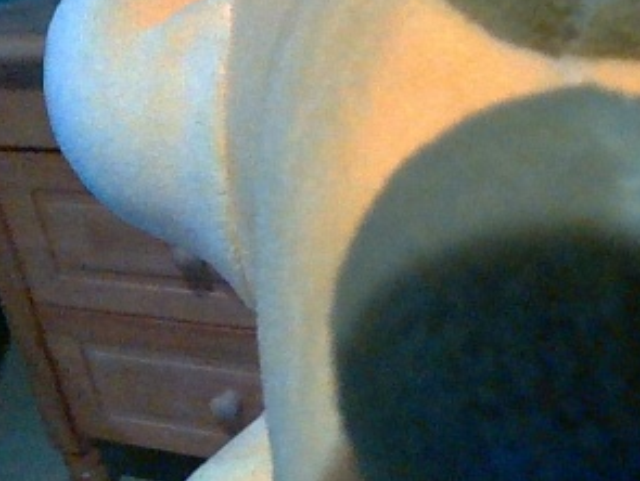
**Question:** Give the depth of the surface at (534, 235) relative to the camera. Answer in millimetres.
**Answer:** Around 69 mm

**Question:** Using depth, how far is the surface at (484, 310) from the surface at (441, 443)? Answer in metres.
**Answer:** Around 0.012 m

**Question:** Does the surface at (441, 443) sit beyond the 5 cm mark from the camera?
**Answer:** Yes

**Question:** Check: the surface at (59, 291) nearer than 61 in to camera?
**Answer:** Yes

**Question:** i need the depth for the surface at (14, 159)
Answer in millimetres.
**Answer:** Around 795 mm

